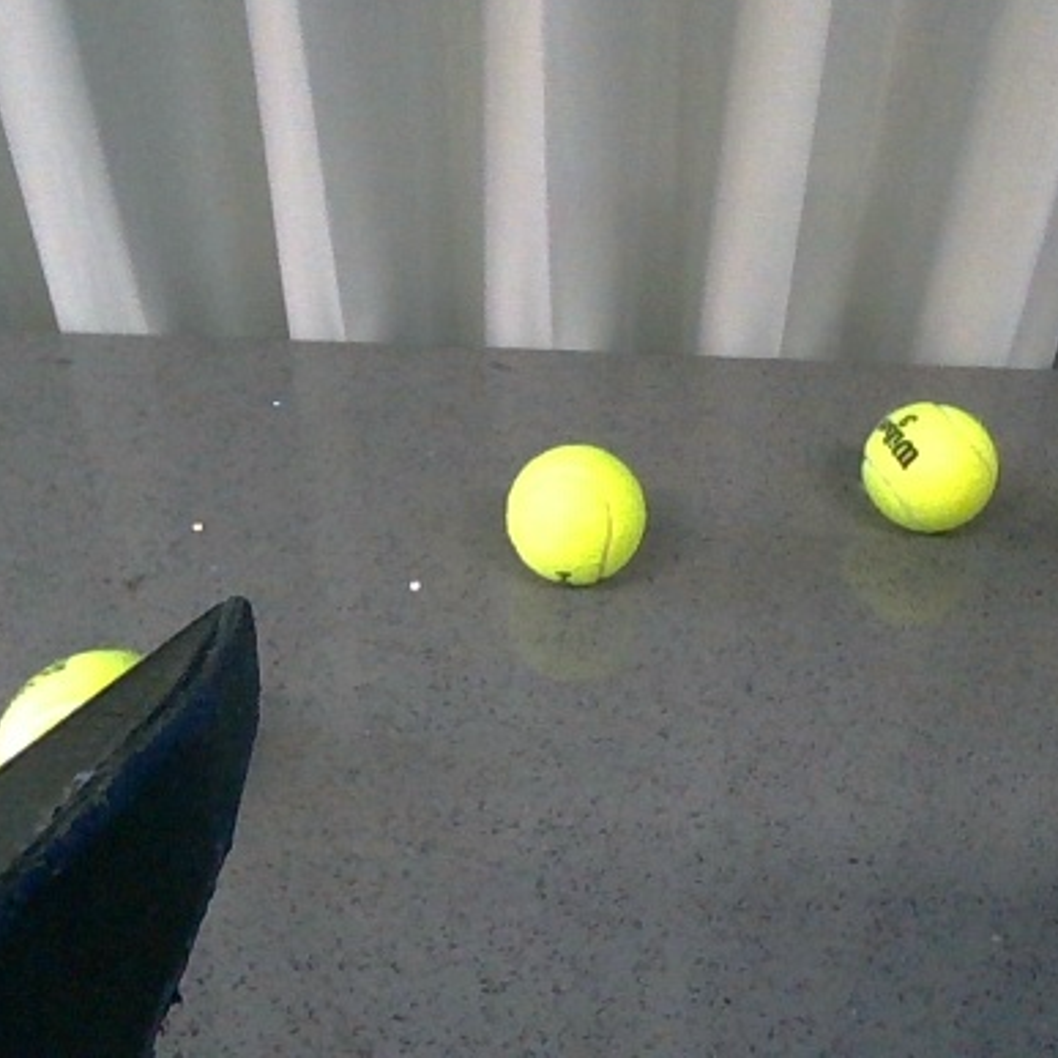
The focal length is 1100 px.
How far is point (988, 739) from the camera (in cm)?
46.2
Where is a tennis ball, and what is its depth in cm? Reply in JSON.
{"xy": [575, 509], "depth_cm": 50.7}
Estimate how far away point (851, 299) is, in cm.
74.4
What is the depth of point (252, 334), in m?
0.777
